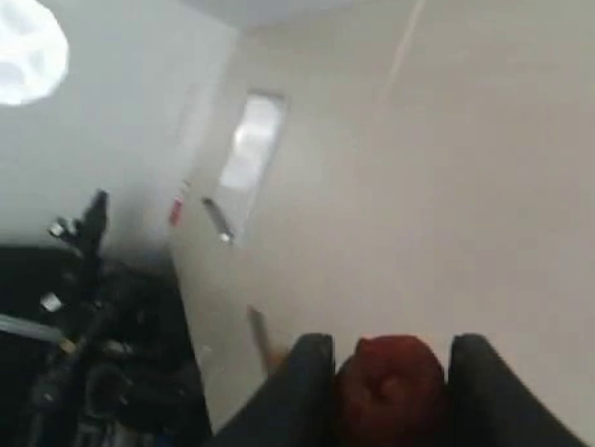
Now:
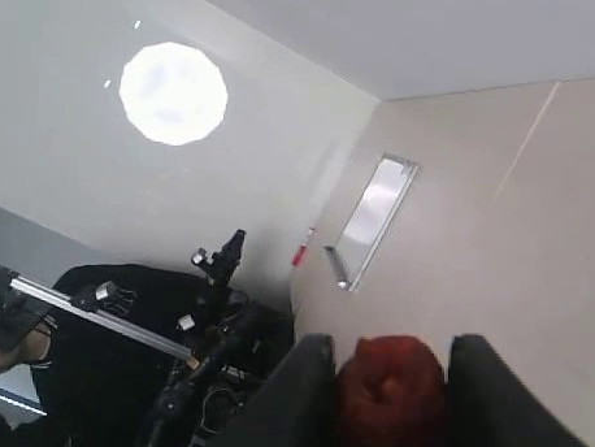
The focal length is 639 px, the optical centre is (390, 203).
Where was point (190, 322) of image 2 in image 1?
[55, 301]
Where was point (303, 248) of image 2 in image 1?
[178, 204]
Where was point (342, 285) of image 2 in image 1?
[226, 239]
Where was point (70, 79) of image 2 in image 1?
out of view
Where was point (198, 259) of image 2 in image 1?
[57, 230]
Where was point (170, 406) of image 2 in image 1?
[47, 396]
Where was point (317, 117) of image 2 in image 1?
[172, 59]
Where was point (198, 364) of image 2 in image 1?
[73, 346]
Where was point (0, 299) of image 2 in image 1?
out of view
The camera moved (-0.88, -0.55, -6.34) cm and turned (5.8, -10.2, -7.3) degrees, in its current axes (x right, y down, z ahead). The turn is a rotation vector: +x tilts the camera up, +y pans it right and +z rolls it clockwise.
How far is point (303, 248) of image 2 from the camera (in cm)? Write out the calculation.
Match in image 1: (178, 204)
Lens distortion: small
With the camera's turn undone = (178, 204) rotated by (-5.8, 10.2, 7.3) degrees = (295, 249)
Shift in x = 295 - 303 = -8 px, too small to triangulate
Depth by eye: about 213.5 cm
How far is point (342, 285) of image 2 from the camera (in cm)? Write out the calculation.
Match in image 1: (226, 239)
Lens distortion: small
With the camera's turn undone = (226, 239) rotated by (-5.8, 10.2, 7.3) degrees = (335, 289)
Shift in x = 335 - 342 = -7 px, too small to triangulate
Depth by eye: about 136.6 cm
